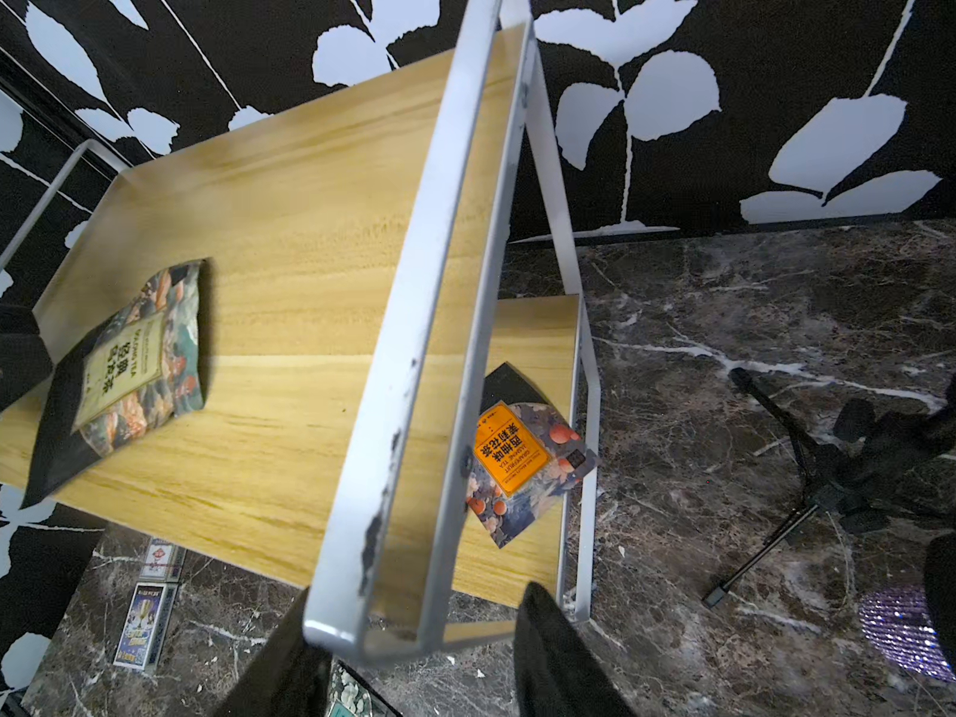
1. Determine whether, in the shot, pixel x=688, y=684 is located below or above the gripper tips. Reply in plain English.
Pixel x=688, y=684 appears below the gripper tips in the shot.
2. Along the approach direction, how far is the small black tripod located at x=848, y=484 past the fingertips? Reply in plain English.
Counting only the direction the gripper points, the small black tripod located at x=848, y=484 is ahead of the jaw tips by 135mm.
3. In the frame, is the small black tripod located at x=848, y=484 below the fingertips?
No.
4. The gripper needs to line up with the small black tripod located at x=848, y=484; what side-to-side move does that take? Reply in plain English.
Lining my fingers up with the small black tripod located at x=848, y=484 takes a sideways move of 269mm right.
